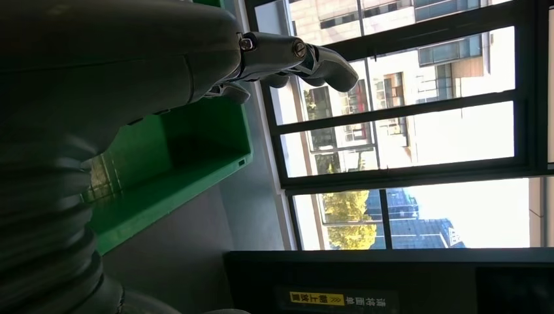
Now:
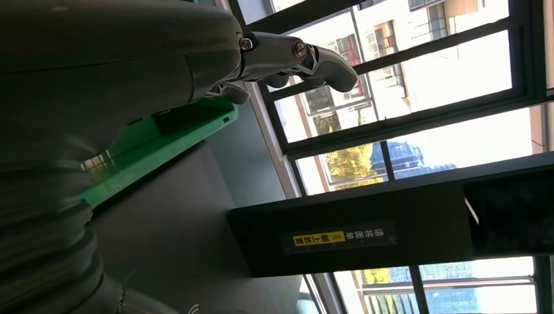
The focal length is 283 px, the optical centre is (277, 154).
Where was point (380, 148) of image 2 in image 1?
[378, 195]
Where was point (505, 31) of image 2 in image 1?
[511, 102]
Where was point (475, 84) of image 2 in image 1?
[478, 146]
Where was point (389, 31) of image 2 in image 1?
[398, 82]
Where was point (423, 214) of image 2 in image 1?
[430, 291]
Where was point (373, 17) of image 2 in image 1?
[383, 67]
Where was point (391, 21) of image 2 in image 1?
[400, 73]
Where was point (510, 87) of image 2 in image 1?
[512, 155]
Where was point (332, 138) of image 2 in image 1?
[331, 179]
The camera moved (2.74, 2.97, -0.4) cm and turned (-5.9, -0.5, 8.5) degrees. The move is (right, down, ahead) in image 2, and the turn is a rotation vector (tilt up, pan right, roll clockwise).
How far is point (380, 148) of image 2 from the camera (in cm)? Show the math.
Same point in image 1: (378, 195)
Lens distortion: small
Without the rotation = (378, 195) rotated by (5.9, 0.5, -8.5) degrees = (383, 150)
Parallax in x = 383 - 380 = 3 px, too small to triangulate
Depth ~ 316.0 cm
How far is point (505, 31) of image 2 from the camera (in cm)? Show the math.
Same point in image 1: (511, 102)
Lens distortion: small
Without the rotation = (511, 102) rotated by (5.9, 0.5, -8.5) degrees = (510, 35)
Parallax in x = 510 - 505 = 5 px, too small to triangulate
Depth ~ 239.5 cm
